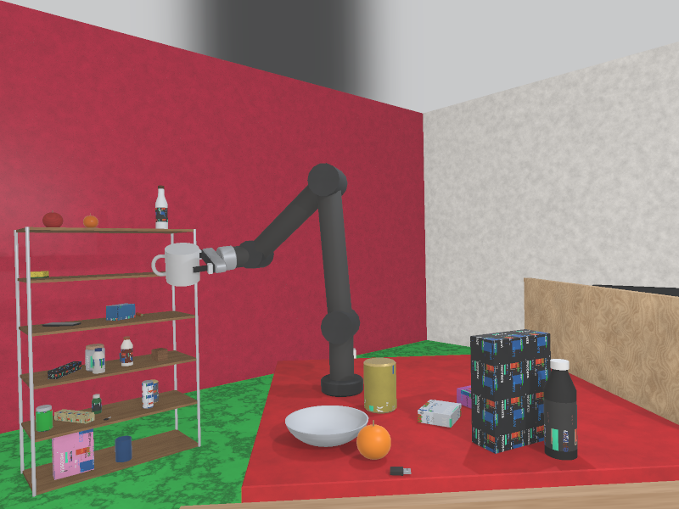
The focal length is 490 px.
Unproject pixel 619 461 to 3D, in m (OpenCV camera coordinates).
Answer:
(0.472, 0.350, 0.820)

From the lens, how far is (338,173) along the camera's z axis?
120.6 centimetres

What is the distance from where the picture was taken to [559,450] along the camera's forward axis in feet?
2.731

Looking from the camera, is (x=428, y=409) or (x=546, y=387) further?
(x=428, y=409)

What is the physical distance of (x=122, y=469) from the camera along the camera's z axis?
230.2 cm

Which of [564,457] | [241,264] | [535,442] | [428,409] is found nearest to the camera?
[564,457]

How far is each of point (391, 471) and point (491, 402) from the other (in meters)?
0.220

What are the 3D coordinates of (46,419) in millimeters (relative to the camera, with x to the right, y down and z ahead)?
(-1304, 734, 2161)

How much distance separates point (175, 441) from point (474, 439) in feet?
7.012

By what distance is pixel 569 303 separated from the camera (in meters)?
1.383

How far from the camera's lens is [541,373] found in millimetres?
910

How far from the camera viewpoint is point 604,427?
0.977 m

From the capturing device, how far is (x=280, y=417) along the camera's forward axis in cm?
106.8

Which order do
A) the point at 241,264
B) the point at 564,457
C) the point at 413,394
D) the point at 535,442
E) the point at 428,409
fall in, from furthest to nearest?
the point at 241,264 → the point at 413,394 → the point at 428,409 → the point at 535,442 → the point at 564,457

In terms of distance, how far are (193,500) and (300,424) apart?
4.397 ft

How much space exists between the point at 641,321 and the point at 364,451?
707 mm

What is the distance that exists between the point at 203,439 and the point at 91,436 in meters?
0.584

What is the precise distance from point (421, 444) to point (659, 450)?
0.417 m

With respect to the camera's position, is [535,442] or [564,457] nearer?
[564,457]

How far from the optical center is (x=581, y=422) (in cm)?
100.7

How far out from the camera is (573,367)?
1372 mm

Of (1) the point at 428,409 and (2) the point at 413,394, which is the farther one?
(2) the point at 413,394

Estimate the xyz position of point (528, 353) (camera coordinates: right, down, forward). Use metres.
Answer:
(0.348, 0.182, 0.895)
